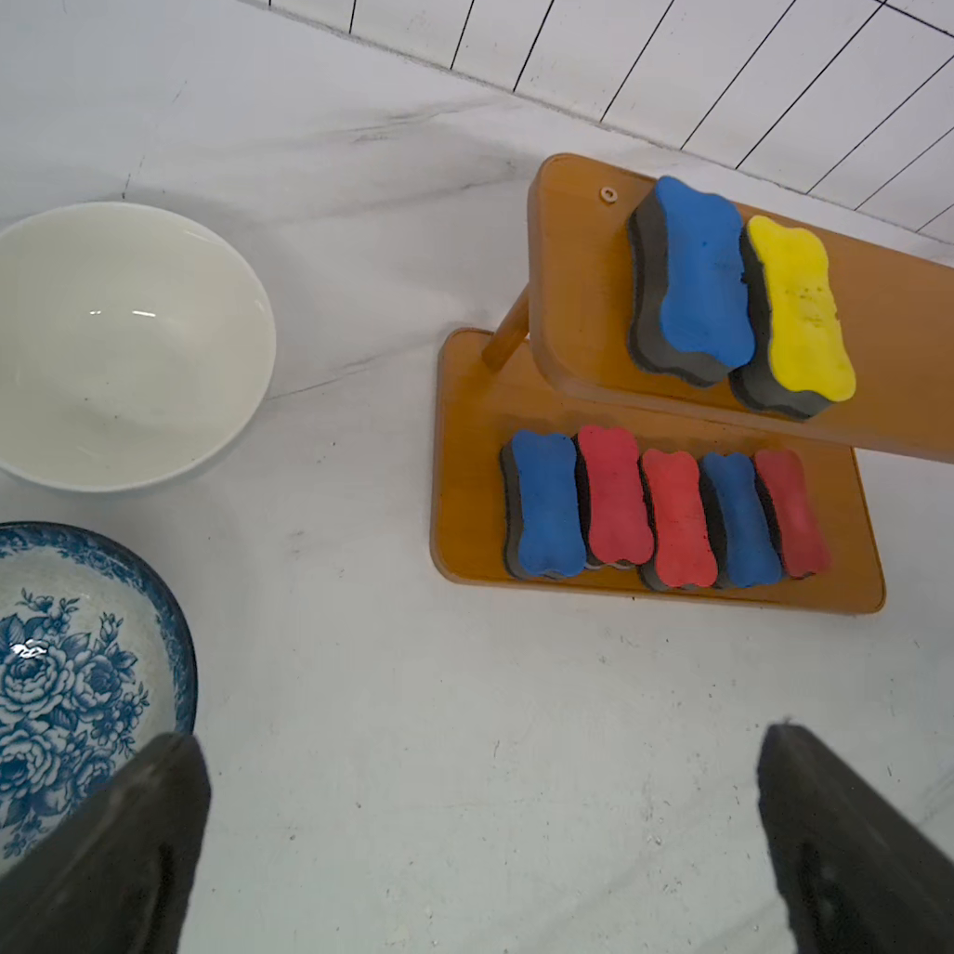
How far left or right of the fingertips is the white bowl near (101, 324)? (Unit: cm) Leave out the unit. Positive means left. 17.0
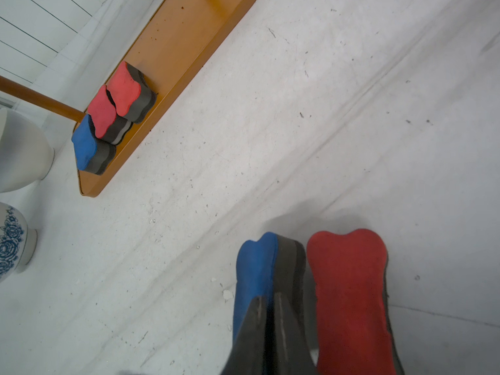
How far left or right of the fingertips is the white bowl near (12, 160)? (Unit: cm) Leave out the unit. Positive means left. 35.6
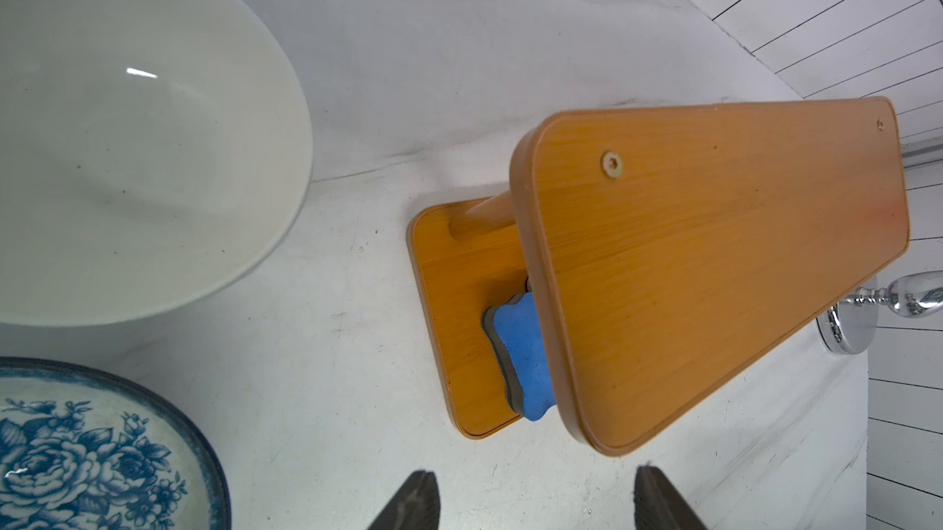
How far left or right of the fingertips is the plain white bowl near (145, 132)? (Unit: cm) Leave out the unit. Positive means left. 16.6
